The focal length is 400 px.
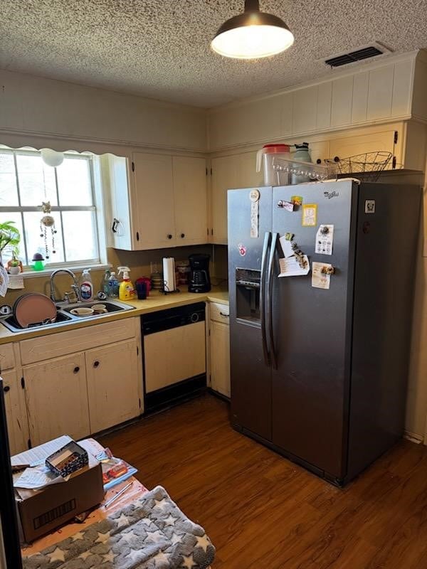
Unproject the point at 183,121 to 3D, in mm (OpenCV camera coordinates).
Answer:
(-258, -1386, 3402)

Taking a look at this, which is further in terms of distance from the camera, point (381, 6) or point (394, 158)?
point (394, 158)

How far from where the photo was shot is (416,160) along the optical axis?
2.47 m

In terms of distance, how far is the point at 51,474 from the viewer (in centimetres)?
135

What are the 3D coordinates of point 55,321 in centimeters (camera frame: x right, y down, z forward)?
(-112, 26, 281)

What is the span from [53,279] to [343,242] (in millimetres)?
2123

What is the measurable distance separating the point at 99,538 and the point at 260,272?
5.54 ft

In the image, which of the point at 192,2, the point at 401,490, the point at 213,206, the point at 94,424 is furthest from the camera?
the point at 213,206

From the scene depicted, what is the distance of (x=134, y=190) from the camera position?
10.4 feet

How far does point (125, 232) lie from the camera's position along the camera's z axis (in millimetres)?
3244

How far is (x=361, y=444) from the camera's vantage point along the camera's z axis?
2.39m

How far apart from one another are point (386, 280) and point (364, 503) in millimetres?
1257

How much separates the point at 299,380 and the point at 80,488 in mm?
1440

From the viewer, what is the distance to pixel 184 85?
2.85 meters

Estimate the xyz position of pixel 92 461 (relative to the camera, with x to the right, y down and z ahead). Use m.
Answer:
(-0.42, 0.63, 1.41)

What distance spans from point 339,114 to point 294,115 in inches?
15.2

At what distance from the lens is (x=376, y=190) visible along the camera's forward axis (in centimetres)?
214

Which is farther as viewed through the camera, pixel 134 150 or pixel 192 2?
pixel 134 150

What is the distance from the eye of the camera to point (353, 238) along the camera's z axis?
6.79ft

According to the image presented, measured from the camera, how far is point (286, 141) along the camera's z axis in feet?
9.96

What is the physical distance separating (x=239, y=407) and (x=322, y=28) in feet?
7.69

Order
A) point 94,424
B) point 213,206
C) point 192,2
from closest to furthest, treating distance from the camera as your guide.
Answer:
point 192,2
point 94,424
point 213,206
